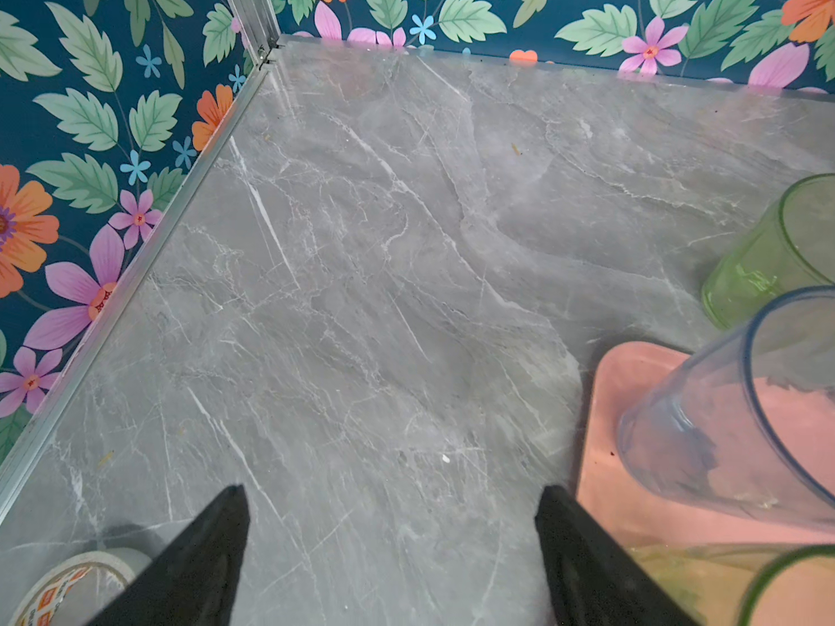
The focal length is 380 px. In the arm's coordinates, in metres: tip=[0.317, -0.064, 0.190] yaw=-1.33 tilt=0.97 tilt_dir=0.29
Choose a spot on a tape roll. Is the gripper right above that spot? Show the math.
Tape roll: pixel (115, 566)
Going straight down, the gripper lands at: (410, 513)
Gap right in the picture: about -0.184 m
Gap up in the picture: about -0.025 m
Picture right, in the arm's axes = (cos(yaw), sin(yaw)) = (cos(-1.33), sin(-1.33)) = (0.238, -0.971)
Picture up, in the arm's axes = (-sin(yaw), cos(yaw)) = (0.971, 0.238)
Move = gap right * picture right + gap up * picture up = -0.184 * (0.238, -0.971) + (-0.025) * (0.971, 0.238) = (-0.068, 0.173) m
New position = tip + move = (0.317, -0.064) + (-0.068, 0.173) = (0.249, 0.109) m
Length of the move = sqrt((-0.068)^2 + 0.173^2) = 0.186 m
Lined up (within 0.02 m)? 0.186 >= 0.02, so no
